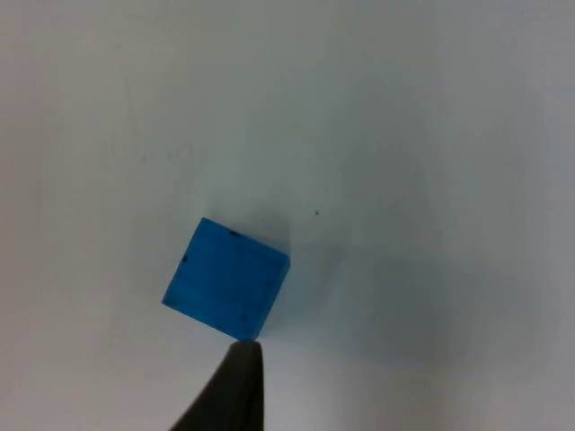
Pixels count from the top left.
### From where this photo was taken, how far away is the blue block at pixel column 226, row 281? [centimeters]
28.0 cm

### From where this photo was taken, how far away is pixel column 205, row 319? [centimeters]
27.7 cm

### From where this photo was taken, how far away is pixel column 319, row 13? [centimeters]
35.2 cm

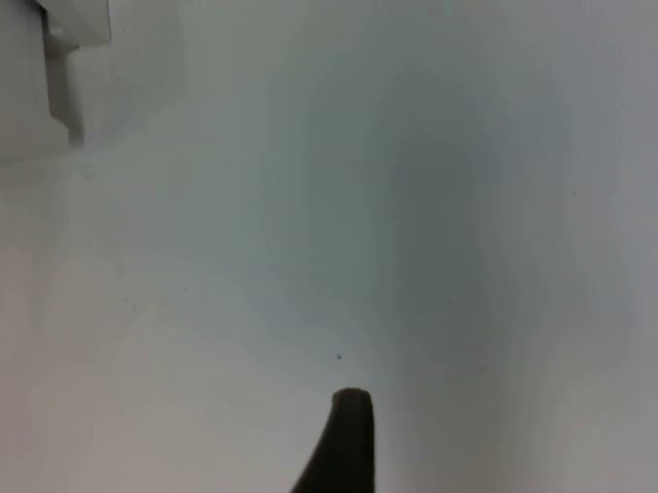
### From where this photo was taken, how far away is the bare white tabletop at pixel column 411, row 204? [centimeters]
33.4 cm

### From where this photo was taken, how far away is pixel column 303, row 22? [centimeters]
34.9 cm

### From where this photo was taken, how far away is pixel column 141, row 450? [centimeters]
33.2 cm

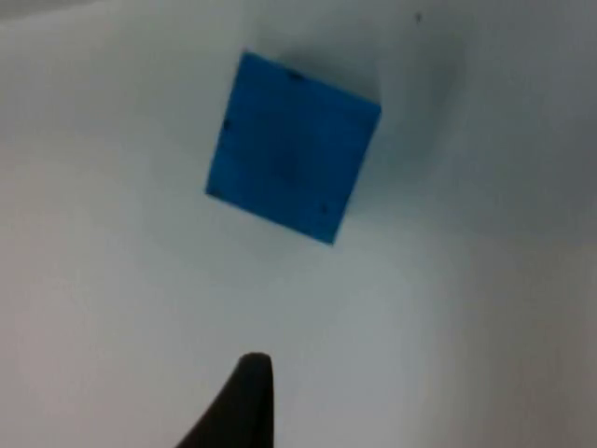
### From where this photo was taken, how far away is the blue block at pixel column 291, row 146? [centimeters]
19.5 cm

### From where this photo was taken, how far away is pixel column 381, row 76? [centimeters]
23.4 cm

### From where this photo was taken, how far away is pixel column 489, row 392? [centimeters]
25.6 cm

